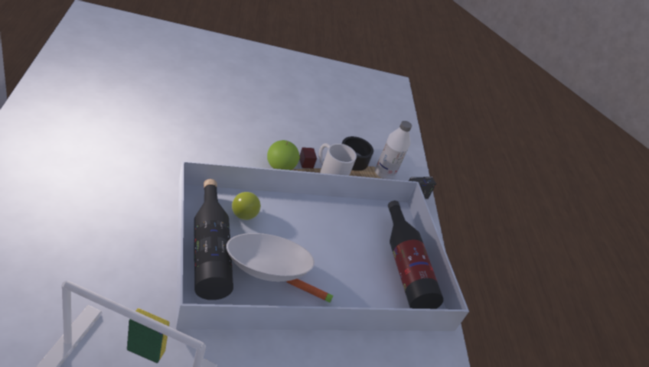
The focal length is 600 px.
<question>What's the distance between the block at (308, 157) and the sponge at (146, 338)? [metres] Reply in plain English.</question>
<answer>It's about 0.72 m.</answer>
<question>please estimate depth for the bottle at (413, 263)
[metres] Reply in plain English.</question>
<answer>1.33 m.</answer>
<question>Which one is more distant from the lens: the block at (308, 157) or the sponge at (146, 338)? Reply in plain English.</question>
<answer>Probably the block.</answer>
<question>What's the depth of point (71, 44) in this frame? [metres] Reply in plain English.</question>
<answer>Roughly 1.71 m from the viewpoint.</answer>
